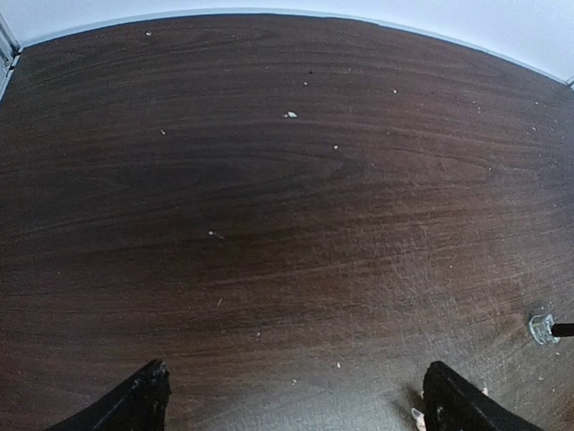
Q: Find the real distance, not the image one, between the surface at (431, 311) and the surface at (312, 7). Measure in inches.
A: Roughly 16.2in
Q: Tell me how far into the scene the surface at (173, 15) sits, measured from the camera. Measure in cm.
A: Roughly 32.7cm
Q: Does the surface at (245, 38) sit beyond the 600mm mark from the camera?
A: No
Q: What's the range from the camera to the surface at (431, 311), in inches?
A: Roughly 10.2in
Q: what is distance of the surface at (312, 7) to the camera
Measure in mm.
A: Roughly 366mm
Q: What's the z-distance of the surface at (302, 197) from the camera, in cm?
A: Roughly 27.2cm
